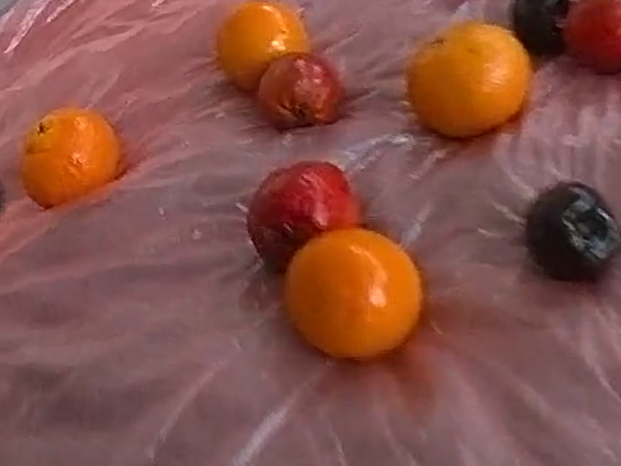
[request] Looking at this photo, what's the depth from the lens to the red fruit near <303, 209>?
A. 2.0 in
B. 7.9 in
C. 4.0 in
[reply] B
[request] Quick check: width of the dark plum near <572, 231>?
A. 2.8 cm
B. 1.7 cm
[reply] A
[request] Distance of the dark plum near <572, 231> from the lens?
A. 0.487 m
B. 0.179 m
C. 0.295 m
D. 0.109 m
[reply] B
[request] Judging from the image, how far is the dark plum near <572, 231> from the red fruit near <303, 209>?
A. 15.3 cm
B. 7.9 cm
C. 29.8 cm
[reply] B
